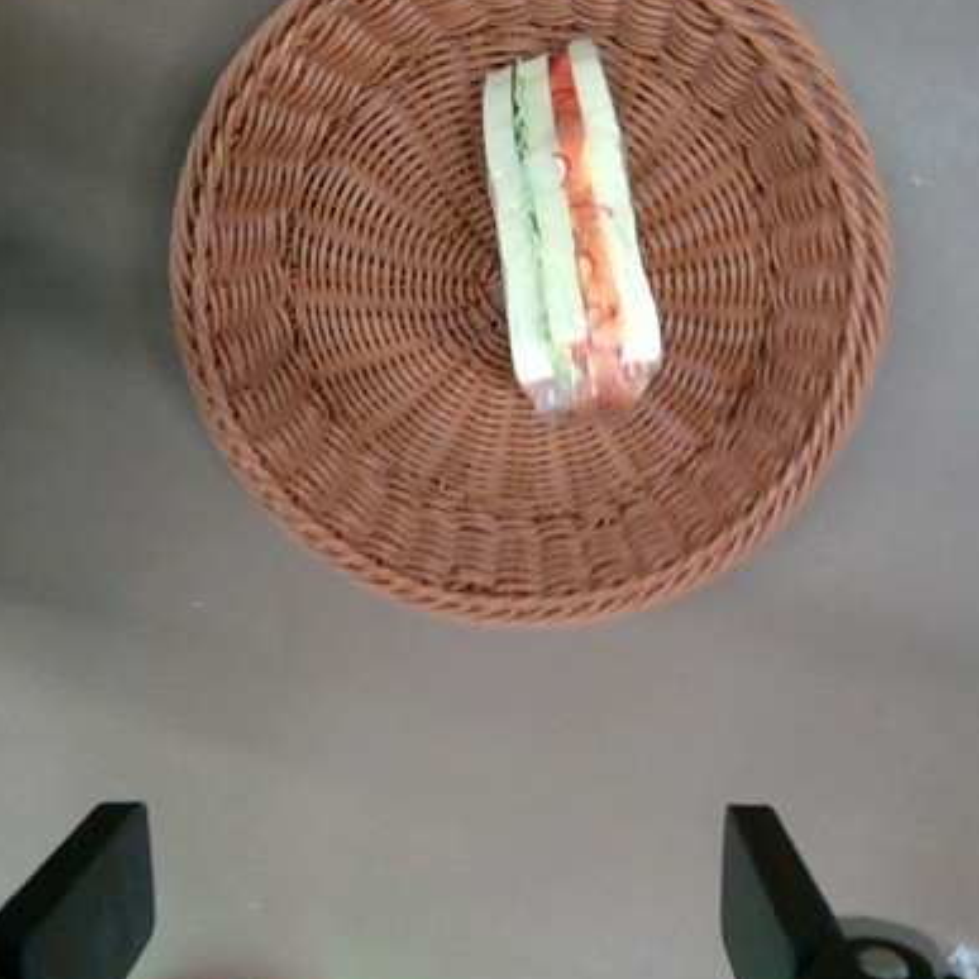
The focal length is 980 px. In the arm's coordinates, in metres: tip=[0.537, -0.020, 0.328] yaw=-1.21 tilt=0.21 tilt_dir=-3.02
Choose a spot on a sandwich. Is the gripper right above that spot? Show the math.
Sandwich: pixel (570, 226)
Where the gripper would land: (520, 376)
Offset right in the picture ≈ 0.022 m
Offset up in the picture ≈ 0.074 m
Picture right, in the arm's axes = (cos(yaw), sin(yaw)) = (cos(-1.21), sin(-1.21)) = (0.353, -0.936)
Picture up, in the arm's axes = (-sin(yaw), cos(yaw)) = (0.936, 0.353)
Move = offset right × picture right + offset up × picture up = 0.022 × (0.353, -0.936) + 0.074 × (0.936, 0.353) = (0.077, 0.006) m
New position = tip + move = (0.537, -0.020) + (0.077, 0.006) = (0.614, -0.014) m
Length of the move = √(0.077² + 0.006²) = 0.077 m
Lined up (within 0.02 m)? 0.077 ≥ 0.02, so no
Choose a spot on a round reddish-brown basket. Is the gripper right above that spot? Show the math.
Round reddish-brown basket: pixel (335, 390)
Where the gripper would land: (520, 376)
Offset right in the picture ≈ -0.088 m
Offset up in the picture ≈ -0.009 m
Picture right, in the arm's axes = (cos(yaw), sin(yaw)) = (cos(-1.21), sin(-1.21)) = (0.353, -0.936)
Picture up, in the arm's axes = (-sin(yaw), cos(yaw)) = (0.936, 0.353)
Move = offset right × picture right + offset up × picture up = -0.088 × (0.353, -0.936) + (-0.009) × (0.936, 0.353) = (-0.039, 0.079) m
New position = tip + move = (0.537, -0.020) + (-0.039, 0.079) = (0.498, 0.059) m
Length of the move = √((-0.039)² + 0.079²) = 0.088 m
Lined up (within 0.02 m)? 0.088 ≥ 0.02, so no
